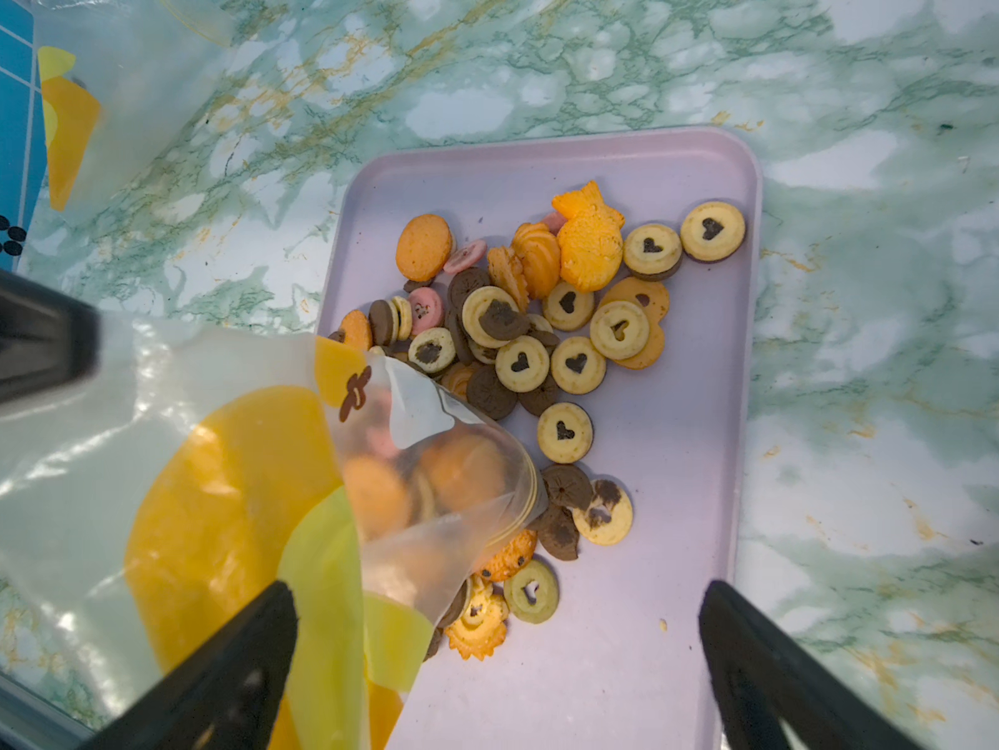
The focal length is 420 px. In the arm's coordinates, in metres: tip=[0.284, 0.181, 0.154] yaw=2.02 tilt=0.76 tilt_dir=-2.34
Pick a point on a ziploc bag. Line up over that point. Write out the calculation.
Ziploc bag: at (107, 464)
Spot straight below the gripper: (571, 533)
Gap right in the picture ≈ -0.072 m
Gap up in the picture ≈ 0.028 m
Picture right, in the arm's axes = (cos(yaw), sin(yaw)) = (cos(2.02), sin(2.02)) = (-0.434, 0.901)
Picture up, in the arm's axes = (-sin(yaw), cos(yaw)) = (-0.901, -0.434)
Move = gap right × picture right + gap up × picture up = -0.072 × (-0.434, 0.901) + 0.028 × (-0.901, -0.434) = (0.006, -0.077) m
Target = tip + move = (0.284, 0.181) + (0.006, -0.077) = (0.290, 0.104) m
Distance to move = √(0.006² + (-0.077)²) = 0.077 m
Lined up already (within 0.02 m)? 0.077 ≥ 0.02, so no
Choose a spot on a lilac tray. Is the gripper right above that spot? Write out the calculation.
Lilac tray: at (597, 678)
Spot straight below the gripper: (571, 533)
Gap right in the picture ≈ 0.010 m
Gap up in the picture ≈ -0.065 m
Picture right, in the arm's axes = (cos(yaw), sin(yaw)) = (cos(2.02), sin(2.02)) = (-0.434, 0.901)
Picture up, in the arm's axes = (-sin(yaw), cos(yaw)) = (-0.901, -0.434)
Move = gap right × picture right + gap up × picture up = 0.010 × (-0.434, 0.901) + (-0.065) × (-0.901, -0.434) = (0.054, 0.037) m
Target = tip + move = (0.284, 0.181) + (0.054, 0.037) = (0.338, 0.218) m
Distance to move = √(0.054² + 0.037²) = 0.065 m
Lined up (within 0.02 m)? 0.065 ≥ 0.02, so no
